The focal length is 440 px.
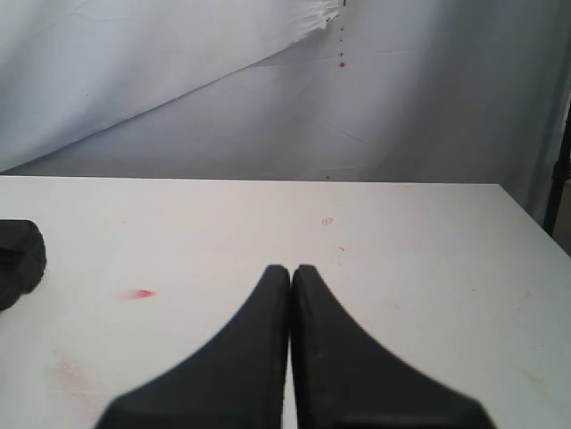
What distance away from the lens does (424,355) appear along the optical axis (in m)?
0.382

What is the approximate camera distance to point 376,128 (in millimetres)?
948

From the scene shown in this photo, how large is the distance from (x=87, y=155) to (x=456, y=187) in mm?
767

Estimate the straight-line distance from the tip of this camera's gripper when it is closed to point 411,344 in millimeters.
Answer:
310

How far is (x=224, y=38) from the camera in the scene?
867 mm

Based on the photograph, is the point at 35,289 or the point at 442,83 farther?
the point at 442,83

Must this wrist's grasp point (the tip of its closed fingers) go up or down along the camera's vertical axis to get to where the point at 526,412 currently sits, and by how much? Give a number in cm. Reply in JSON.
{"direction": "down", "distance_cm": 12.8}

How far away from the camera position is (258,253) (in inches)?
20.50

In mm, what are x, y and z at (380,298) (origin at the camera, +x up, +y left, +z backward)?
(-103, -97, -447)

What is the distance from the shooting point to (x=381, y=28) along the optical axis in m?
0.871

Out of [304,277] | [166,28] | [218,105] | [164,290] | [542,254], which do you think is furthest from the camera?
[218,105]

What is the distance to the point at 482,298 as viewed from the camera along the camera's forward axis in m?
0.449

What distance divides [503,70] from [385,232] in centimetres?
54.6

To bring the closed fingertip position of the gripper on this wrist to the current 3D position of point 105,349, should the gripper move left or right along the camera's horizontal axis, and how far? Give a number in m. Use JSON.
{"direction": "left", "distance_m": 0.157}

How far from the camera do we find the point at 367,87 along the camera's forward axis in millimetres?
915

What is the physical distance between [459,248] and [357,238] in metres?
0.121

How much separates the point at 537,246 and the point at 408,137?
462 mm

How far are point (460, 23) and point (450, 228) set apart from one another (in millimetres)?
492

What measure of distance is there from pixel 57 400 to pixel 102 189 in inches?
15.18

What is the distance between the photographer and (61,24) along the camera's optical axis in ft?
2.823

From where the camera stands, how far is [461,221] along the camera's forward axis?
593 mm

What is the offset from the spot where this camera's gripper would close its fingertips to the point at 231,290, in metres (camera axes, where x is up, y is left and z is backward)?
(-0.063, 0.057, -0.339)

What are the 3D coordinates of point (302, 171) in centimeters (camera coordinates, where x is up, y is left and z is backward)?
(5.8, -4.1, -99.1)

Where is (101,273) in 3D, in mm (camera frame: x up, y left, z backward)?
(-84, 200, -483)

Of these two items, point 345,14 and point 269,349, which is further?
point 345,14

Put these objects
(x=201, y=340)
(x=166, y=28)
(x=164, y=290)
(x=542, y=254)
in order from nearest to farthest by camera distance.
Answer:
(x=201, y=340) < (x=164, y=290) < (x=542, y=254) < (x=166, y=28)

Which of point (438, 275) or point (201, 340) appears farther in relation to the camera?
point (438, 275)
